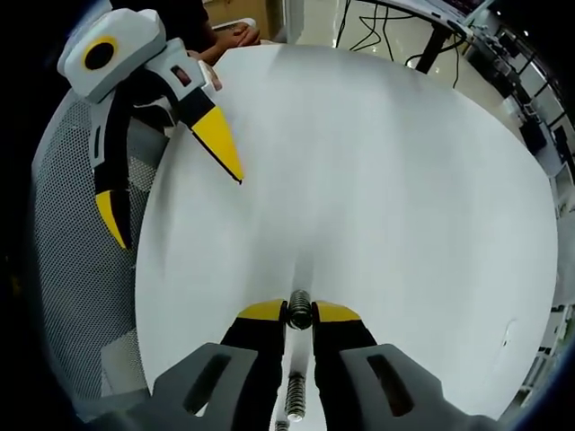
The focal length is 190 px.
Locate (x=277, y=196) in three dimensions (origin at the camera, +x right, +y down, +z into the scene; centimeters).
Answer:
(-1.6, -2.0, 17.3)

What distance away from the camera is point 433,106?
0.652ft

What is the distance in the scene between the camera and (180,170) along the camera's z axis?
18.3cm

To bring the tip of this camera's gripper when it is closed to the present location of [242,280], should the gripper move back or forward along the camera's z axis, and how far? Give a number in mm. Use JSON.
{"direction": "forward", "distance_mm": 32}

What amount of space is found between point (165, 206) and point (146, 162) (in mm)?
72

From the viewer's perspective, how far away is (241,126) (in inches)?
7.55

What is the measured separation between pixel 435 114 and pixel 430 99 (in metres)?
0.039

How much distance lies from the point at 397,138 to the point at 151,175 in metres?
0.304

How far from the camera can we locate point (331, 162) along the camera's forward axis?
0.586 ft

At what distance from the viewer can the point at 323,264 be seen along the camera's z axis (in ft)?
0.521

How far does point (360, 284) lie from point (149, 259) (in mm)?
220

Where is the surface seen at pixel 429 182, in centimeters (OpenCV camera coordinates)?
(15.3, -4.0, 17.2)

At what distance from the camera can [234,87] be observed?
0.686 ft

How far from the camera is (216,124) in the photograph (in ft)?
0.318

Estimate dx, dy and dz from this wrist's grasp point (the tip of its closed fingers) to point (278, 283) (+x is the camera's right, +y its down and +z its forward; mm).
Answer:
(-17, -6, 31)

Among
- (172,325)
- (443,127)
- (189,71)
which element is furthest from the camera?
(443,127)

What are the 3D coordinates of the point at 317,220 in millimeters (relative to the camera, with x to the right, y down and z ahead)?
(20, 2, 167)

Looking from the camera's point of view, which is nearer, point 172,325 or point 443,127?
point 172,325

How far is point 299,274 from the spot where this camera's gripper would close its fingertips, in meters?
0.035

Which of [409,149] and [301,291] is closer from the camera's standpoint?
[301,291]

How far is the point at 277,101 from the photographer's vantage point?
19.8 centimetres

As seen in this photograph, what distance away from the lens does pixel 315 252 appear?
0.529ft

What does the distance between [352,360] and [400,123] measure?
24.5cm

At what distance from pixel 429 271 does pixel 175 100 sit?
25.8cm

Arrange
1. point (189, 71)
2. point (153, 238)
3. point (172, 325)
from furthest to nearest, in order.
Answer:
point (153, 238) > point (172, 325) > point (189, 71)

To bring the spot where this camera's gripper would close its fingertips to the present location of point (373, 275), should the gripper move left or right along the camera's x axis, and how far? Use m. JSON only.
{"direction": "right", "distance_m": 0.067}

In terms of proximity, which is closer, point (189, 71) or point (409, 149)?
point (189, 71)
